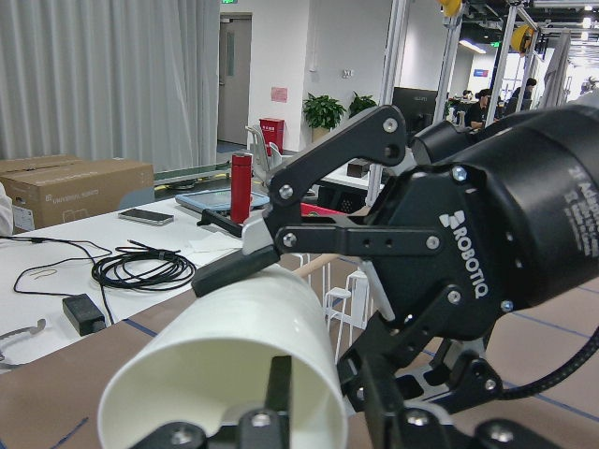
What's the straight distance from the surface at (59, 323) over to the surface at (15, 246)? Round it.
17in
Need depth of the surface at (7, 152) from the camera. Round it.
123in
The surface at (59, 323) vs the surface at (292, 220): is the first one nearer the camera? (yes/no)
no
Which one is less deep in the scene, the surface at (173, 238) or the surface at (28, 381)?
the surface at (28, 381)
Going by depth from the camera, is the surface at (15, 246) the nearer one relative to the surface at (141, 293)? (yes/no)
no
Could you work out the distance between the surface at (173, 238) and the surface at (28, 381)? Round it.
28in
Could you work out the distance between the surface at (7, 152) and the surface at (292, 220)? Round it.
145in
